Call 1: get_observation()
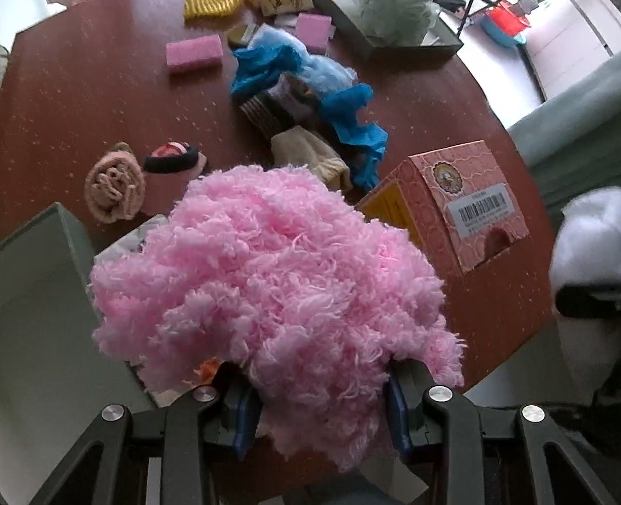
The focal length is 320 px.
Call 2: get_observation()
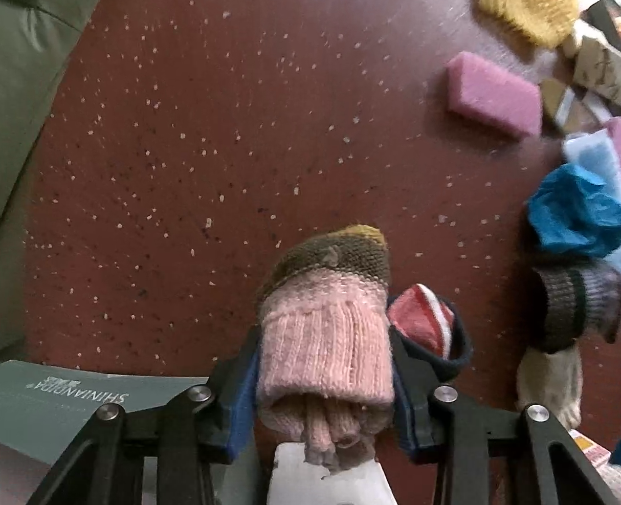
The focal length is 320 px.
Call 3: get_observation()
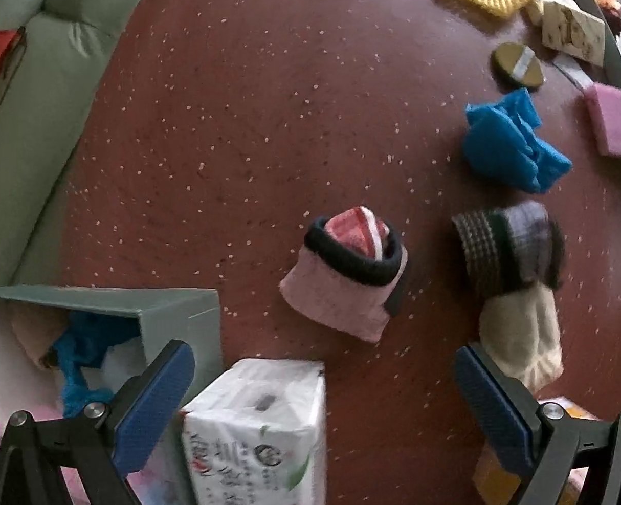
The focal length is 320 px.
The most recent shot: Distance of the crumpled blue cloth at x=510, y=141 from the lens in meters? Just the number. 0.147
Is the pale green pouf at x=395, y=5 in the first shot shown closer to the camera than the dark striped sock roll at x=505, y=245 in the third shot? Nope
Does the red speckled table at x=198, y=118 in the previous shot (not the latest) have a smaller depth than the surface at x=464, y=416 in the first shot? Nope
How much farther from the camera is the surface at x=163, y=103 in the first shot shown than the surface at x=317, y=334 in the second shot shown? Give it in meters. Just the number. 0.197
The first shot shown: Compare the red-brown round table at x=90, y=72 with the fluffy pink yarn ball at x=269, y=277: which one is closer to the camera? fluffy pink yarn ball
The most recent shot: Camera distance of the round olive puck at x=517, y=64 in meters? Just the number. 0.183
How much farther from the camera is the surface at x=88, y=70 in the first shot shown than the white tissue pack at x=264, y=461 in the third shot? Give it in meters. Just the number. 0.151
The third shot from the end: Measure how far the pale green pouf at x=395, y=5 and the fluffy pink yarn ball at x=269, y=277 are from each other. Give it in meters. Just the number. 0.437
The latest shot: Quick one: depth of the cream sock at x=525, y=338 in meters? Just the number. 0.155
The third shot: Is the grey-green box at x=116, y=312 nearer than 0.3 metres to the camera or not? Yep
